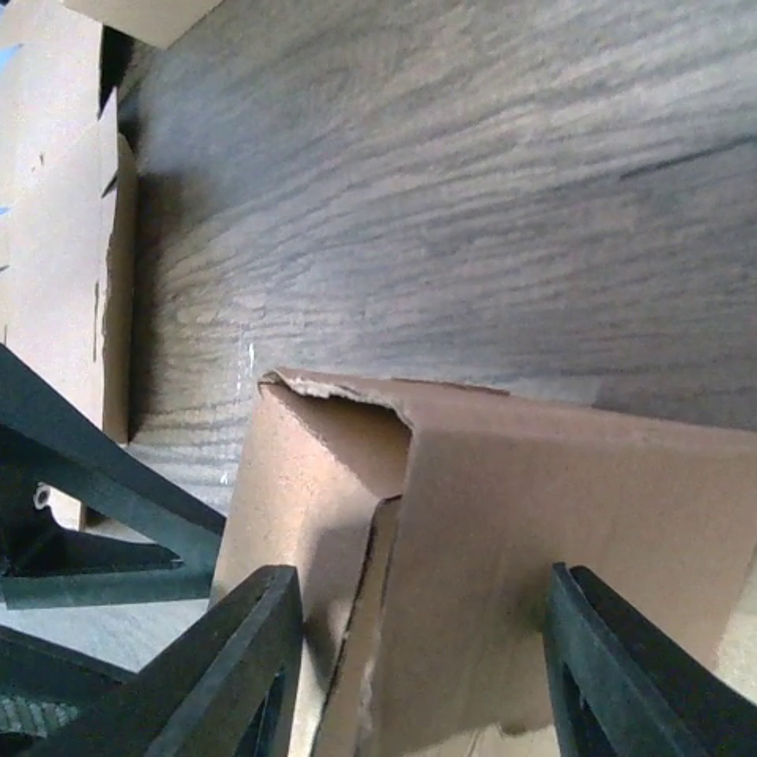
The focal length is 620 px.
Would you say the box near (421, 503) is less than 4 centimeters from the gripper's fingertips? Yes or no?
Yes
